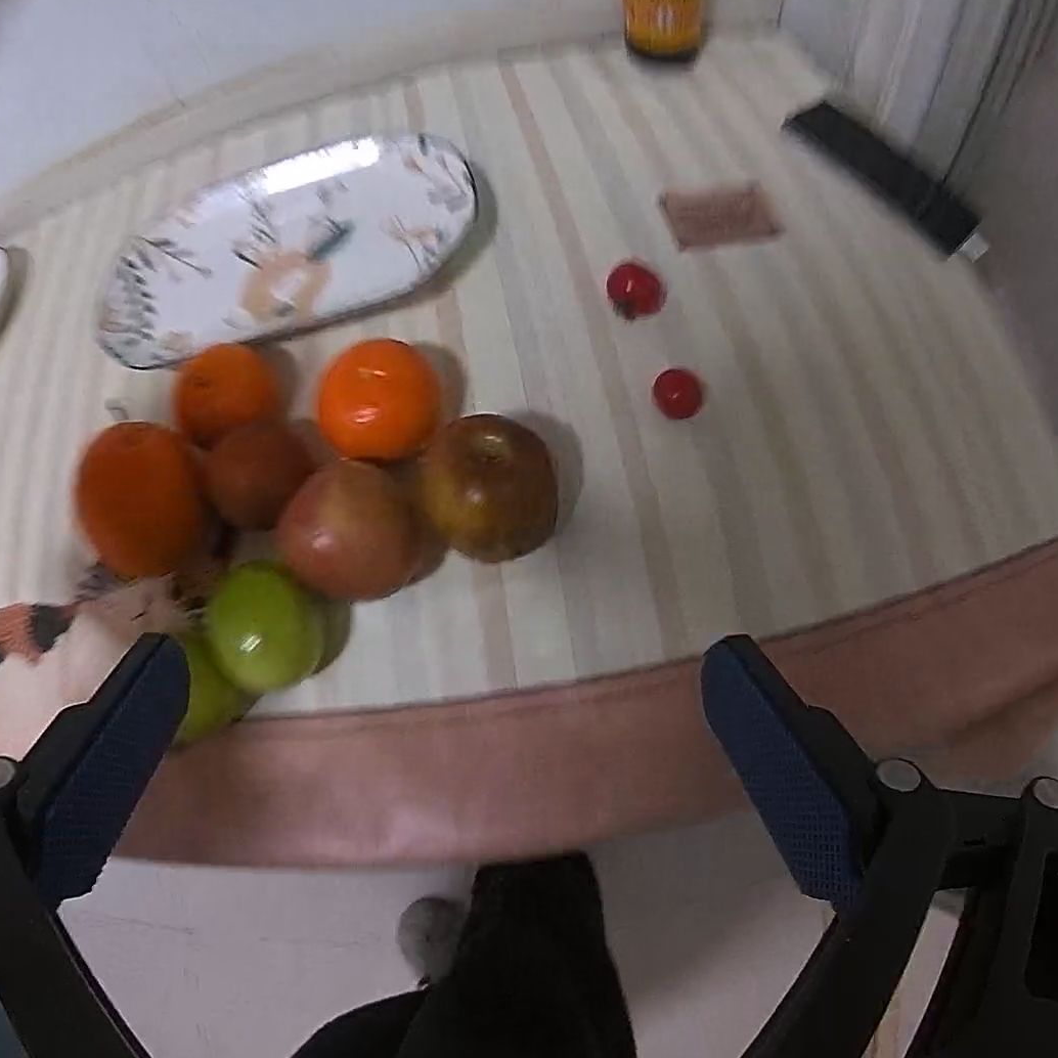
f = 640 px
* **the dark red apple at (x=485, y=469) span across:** 0.06 m
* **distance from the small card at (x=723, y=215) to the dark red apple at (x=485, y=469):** 0.24 m
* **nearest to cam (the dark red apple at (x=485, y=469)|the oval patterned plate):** The dark red apple
